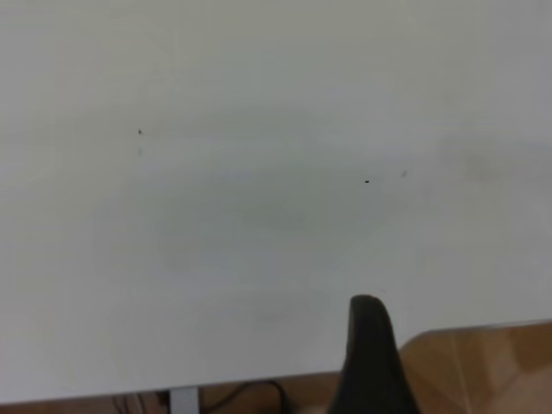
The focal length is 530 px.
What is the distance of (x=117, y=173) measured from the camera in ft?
1.543

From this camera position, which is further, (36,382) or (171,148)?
(171,148)

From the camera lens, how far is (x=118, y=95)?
501mm

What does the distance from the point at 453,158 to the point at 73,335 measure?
355 millimetres

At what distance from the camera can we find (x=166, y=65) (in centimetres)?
51.4

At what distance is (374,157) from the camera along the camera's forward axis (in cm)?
48.0

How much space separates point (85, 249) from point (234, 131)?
16.6 cm

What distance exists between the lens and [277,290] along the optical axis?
0.433 metres

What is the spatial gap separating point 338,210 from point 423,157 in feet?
0.309

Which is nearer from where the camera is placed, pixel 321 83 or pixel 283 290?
pixel 283 290

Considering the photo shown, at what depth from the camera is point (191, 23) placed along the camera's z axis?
0.532m

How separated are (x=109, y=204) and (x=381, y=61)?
29.0 centimetres

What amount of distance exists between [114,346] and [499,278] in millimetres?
315

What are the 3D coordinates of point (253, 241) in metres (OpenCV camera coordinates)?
(-0.024, 0.024, 0.448)

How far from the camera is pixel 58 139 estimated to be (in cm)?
48.2

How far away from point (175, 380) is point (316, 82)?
0.974ft

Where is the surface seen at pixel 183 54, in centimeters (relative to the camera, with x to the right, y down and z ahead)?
(-9.6, -15.5, 51.8)

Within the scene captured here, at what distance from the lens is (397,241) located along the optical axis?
17.71 inches

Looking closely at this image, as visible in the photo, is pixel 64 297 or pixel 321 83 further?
pixel 321 83

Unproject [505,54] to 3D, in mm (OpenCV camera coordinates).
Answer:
(219, -156, 523)

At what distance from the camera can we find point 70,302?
0.428 metres
